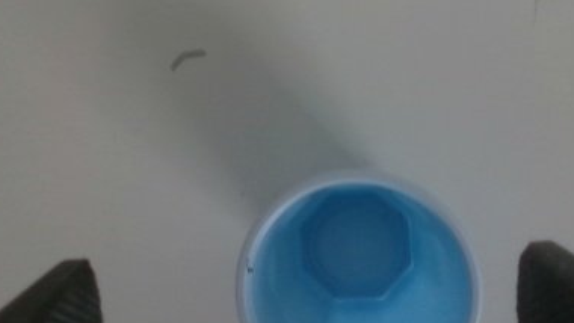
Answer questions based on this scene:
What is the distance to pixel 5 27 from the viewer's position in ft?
0.967

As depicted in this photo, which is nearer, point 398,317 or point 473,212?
point 398,317

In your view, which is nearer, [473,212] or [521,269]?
[521,269]

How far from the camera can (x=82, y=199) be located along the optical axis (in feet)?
0.955

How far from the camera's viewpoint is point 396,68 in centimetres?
27.7

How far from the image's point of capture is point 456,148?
0.274 metres

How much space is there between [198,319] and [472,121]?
138 millimetres

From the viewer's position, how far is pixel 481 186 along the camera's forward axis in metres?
0.274

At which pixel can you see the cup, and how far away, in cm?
(358, 286), 27.3 cm

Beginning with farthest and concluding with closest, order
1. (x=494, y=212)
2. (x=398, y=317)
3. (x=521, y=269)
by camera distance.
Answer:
(x=494, y=212), (x=398, y=317), (x=521, y=269)

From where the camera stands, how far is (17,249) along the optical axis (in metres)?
0.294

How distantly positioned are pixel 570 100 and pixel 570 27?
0.096ft

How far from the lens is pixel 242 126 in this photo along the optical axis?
0.284 meters

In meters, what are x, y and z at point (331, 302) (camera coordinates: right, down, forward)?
(0.017, 0.055, 0.267)

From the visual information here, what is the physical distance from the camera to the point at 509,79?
273 millimetres

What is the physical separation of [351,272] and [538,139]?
9.2 cm

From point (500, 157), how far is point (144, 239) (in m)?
0.150

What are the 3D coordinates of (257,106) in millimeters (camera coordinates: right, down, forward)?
(-12, -23, 283)
